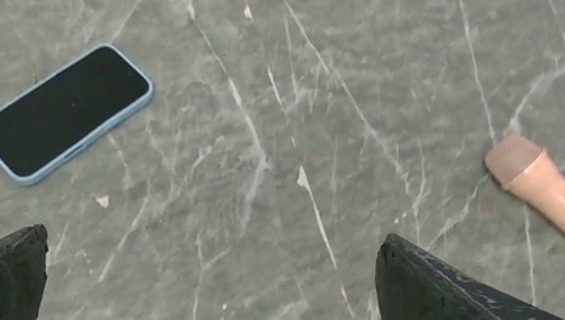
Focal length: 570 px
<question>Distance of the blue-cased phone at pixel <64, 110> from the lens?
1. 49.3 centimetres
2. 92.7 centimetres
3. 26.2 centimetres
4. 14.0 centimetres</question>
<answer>1</answer>
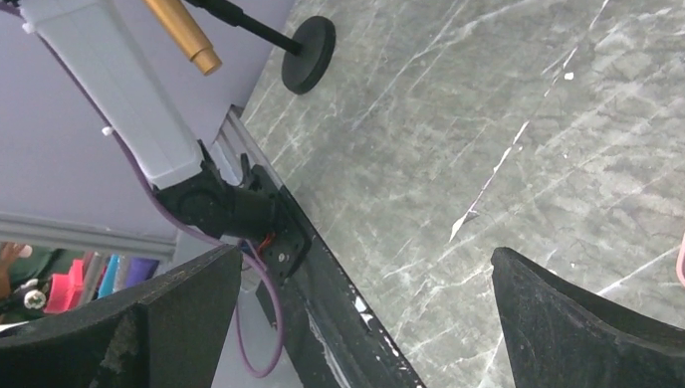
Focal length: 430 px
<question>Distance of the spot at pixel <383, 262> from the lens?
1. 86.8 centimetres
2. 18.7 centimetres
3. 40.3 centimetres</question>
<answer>3</answer>
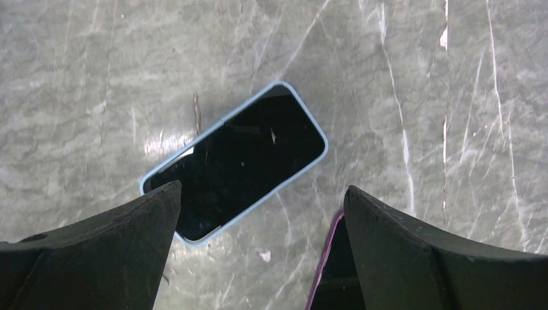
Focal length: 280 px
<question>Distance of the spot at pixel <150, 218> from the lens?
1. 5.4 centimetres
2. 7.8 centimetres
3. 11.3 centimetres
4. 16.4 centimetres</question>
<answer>3</answer>
